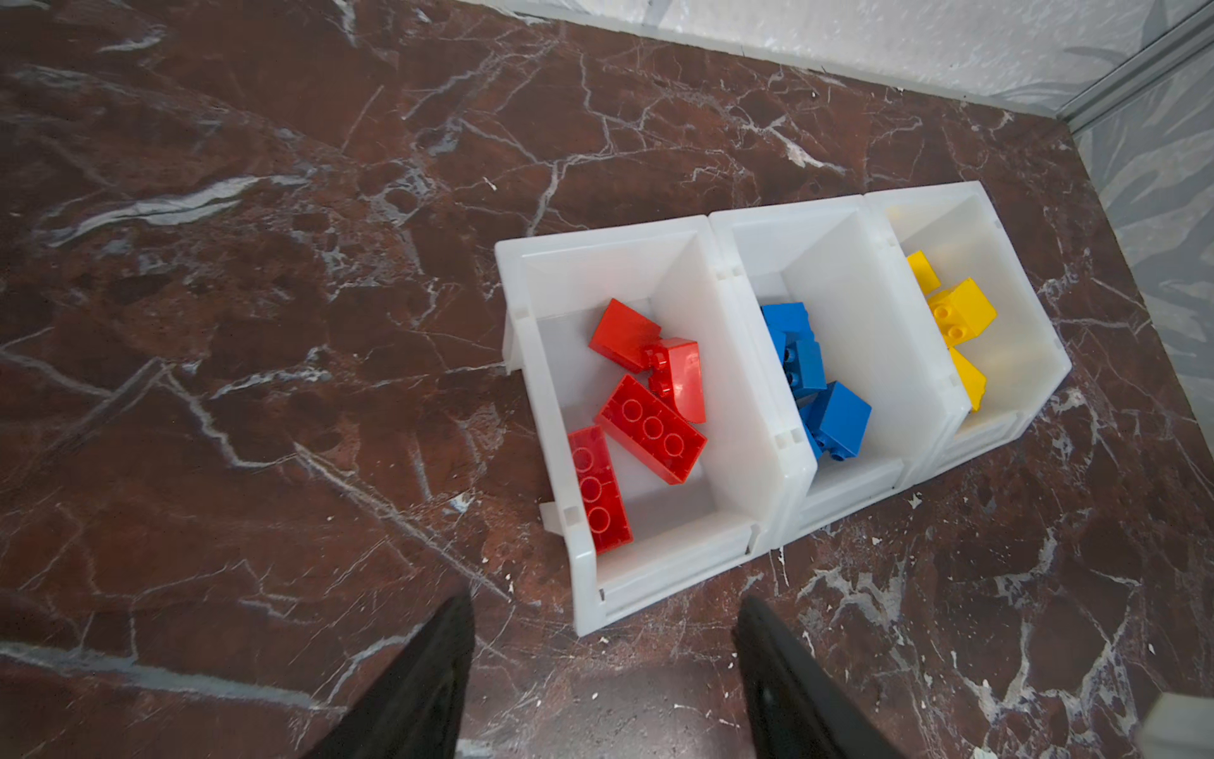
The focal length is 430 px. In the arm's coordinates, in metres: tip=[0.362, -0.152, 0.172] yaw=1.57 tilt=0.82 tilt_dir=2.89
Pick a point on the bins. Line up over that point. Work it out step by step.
Bins: at (713, 226)
Spot straight below the gripper: (526, 568)
Error right in the picture ≈ 0.089 m
Error up in the picture ≈ 0.170 m
Picture right, in the arm's axes = (cos(yaw), sin(yaw)) = (cos(1.57), sin(1.57)) = (0.001, 1.000)
Picture up, in the arm's axes = (-sin(yaw), cos(yaw)) = (-1.000, 0.001)
Move = error right × picture right + error up × picture up = 0.089 × (0.001, 1.000) + 0.170 × (-1.000, 0.001) = (-0.170, 0.089) m
Goal = tip + move = (0.362, -0.152) + (-0.170, 0.089) = (0.192, -0.063) m
Length of the move = √((-0.170)² + 0.089²) = 0.192 m
Lined up to begin with (within 0.02 m)? 0.192 ≥ 0.02, so no
